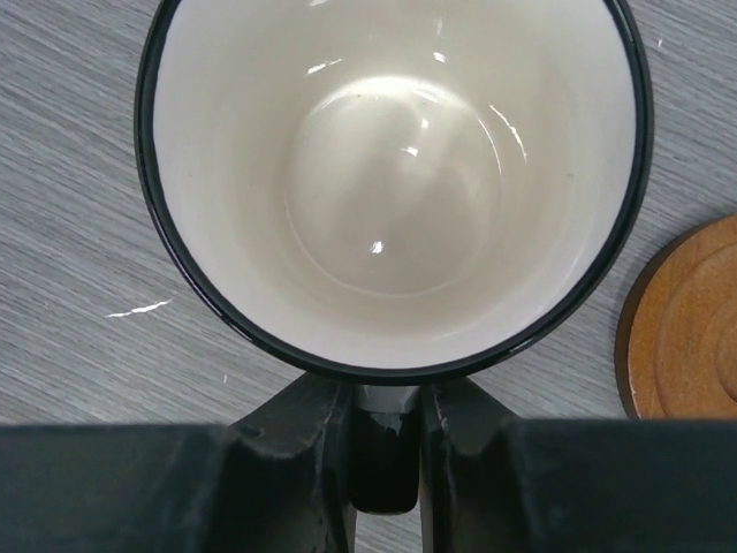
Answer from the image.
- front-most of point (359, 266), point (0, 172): point (359, 266)
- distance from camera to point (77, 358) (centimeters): 19.5
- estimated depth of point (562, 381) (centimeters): 18.4
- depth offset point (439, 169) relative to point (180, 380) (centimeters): -6.9
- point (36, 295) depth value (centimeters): 19.6
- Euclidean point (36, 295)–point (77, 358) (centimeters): 2.9
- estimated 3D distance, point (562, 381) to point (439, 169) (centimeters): 10.6
